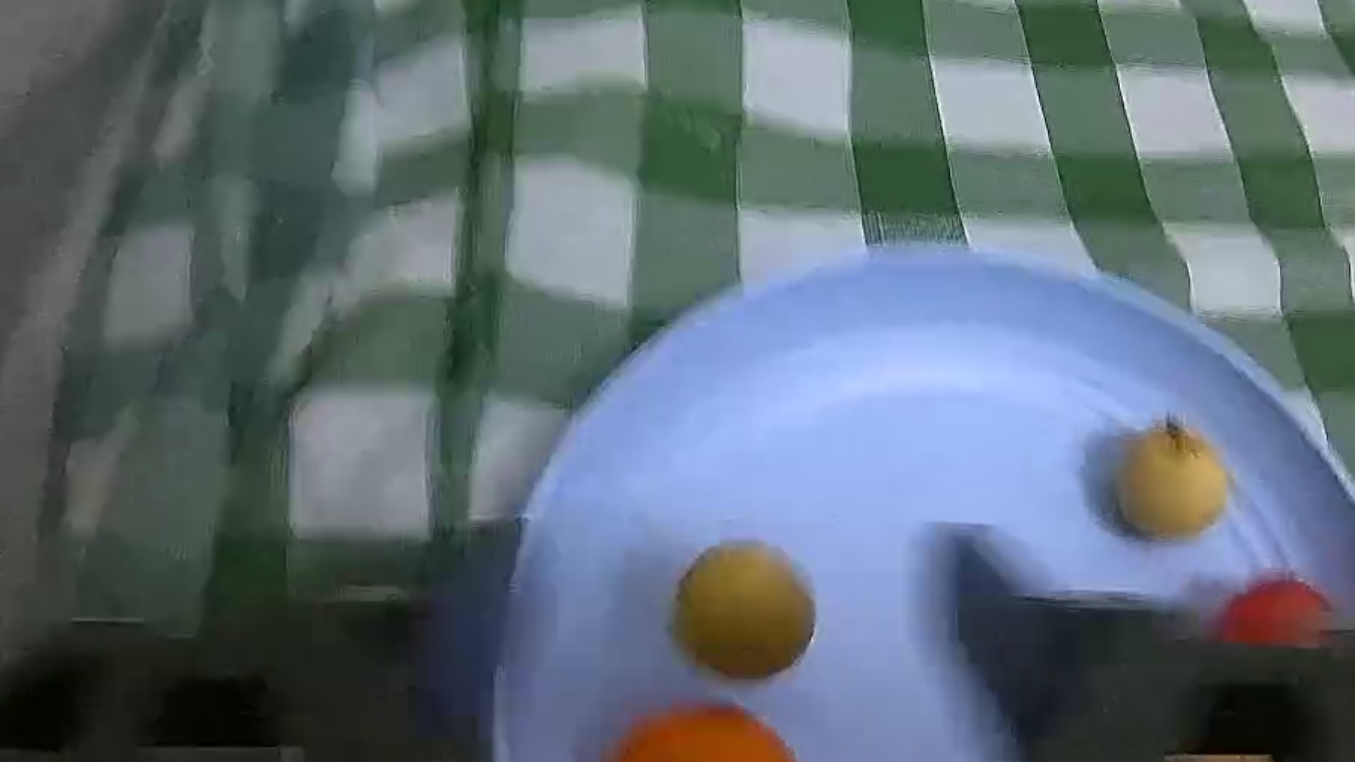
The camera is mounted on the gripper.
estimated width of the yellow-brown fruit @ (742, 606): 1.0 in.
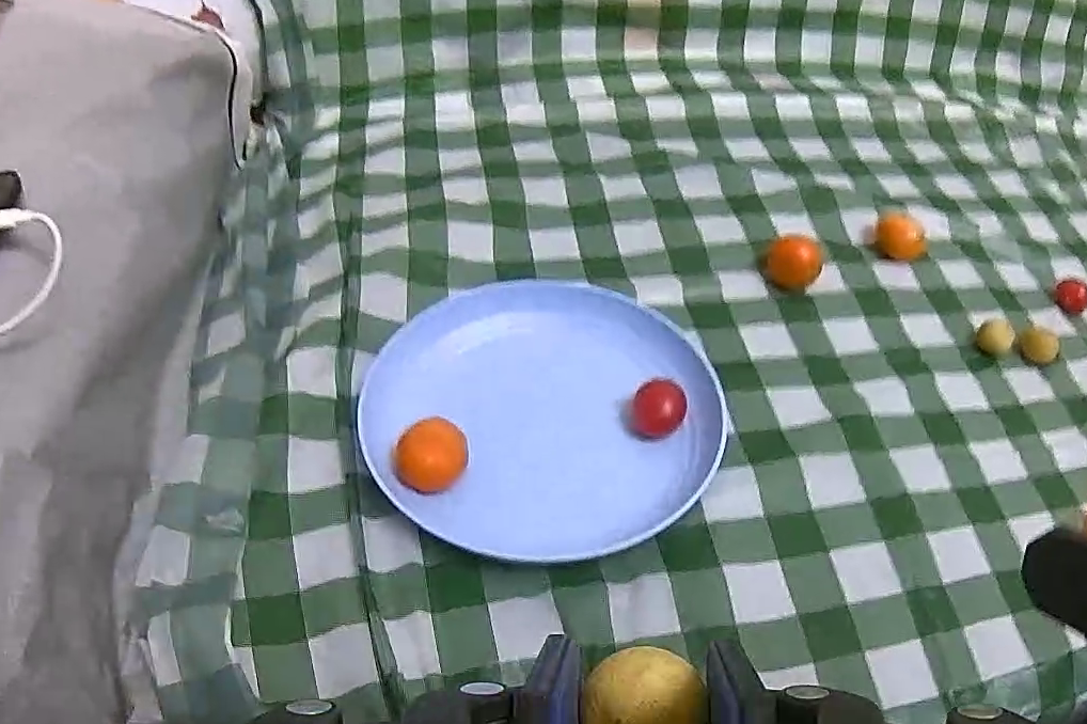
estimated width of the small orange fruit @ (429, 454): 1.5 in.
